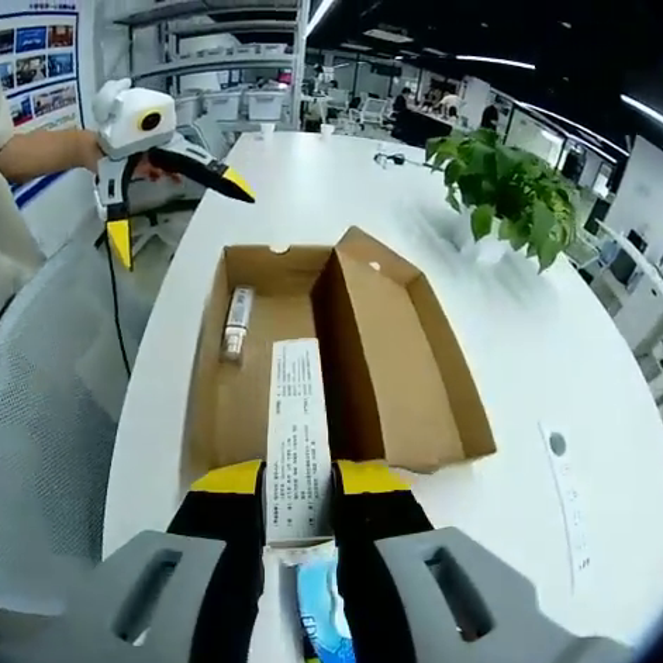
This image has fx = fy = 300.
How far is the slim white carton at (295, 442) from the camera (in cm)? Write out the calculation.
Actual size ≈ 2.5 cm
Edge pixels: (268, 442), (327, 442)
Size in pixels = 327 - 268 = 59 px
Depth = focal length × actual size / size in pixels = 300 × 2.5 / 59 = 12.7 cm
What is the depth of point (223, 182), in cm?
28.8
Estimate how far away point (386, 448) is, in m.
0.216
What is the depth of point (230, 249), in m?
0.382
